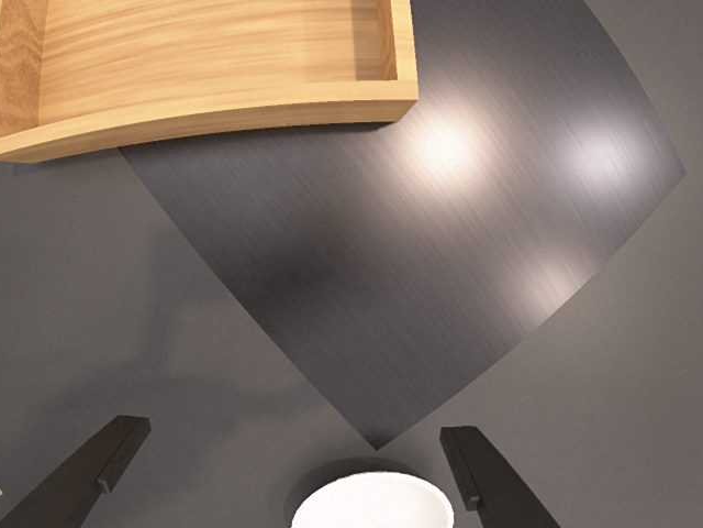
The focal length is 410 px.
Query: camera to the bowl at x=376, y=504 distance pls
Give it in meters. Digits only.
Result: 0.204
Query: camera to the surface at x=153, y=309 distance pls
Give it in meters. Digits only.
Result: 0.185
Query: camera to the surface at x=208, y=337 distance pls
Give it in meters. Digits only.
Result: 0.189
Query: camera to the surface at x=607, y=124 distance pls
Give it in meters. Digits only.
Result: 0.181
Query: camera to the surface at x=296, y=363 distance pls
Give it in meters. Digits only.
Result: 0.191
Query: camera to the surface at x=664, y=111 distance pls
Give it in meters. Digits only.
Result: 0.182
Query: How far is the surface at x=642, y=156 from me, looking through this camera, in meters? Digits only.
Result: 0.184
